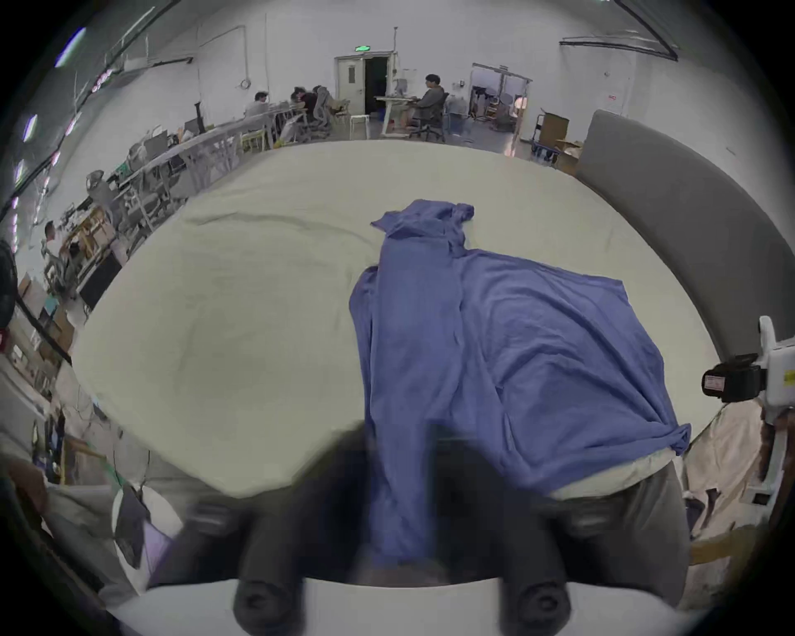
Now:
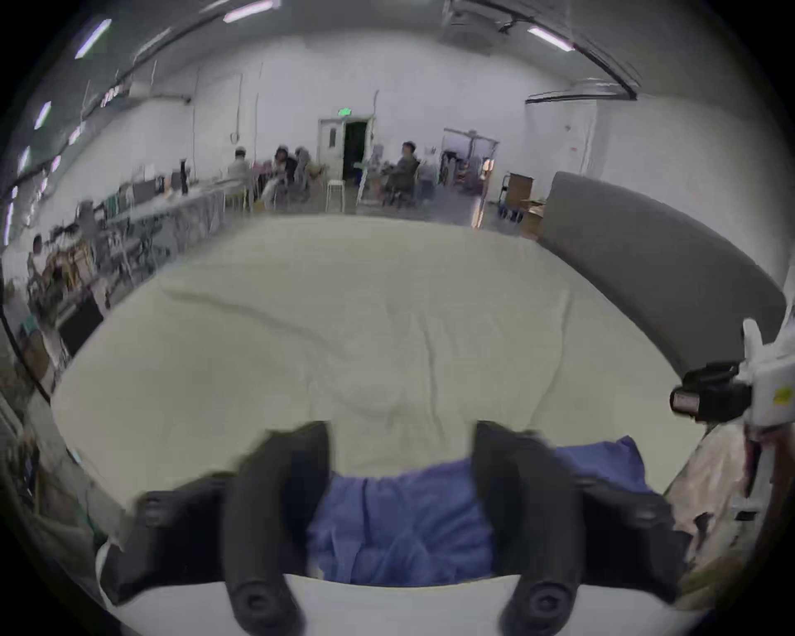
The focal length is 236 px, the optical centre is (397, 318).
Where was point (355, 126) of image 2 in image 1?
[375, 61]
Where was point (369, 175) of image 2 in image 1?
[394, 109]
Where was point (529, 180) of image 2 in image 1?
[565, 121]
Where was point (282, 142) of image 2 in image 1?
[297, 84]
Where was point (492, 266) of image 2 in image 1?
[533, 189]
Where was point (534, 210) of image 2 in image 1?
[570, 151]
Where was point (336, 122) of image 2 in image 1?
[355, 59]
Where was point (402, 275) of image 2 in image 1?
[442, 187]
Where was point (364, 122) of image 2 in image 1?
[385, 57]
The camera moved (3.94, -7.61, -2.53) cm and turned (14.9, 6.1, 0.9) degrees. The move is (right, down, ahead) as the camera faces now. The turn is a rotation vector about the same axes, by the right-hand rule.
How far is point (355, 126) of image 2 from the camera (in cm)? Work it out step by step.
Same point in image 1: (375, 61)
Lens distortion: too large to triangulate
Depth ≈ 500.5 cm
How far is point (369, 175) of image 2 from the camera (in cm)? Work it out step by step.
Same point in image 1: (394, 109)
Lens distortion: too large to triangulate
Depth ≈ 376.1 cm
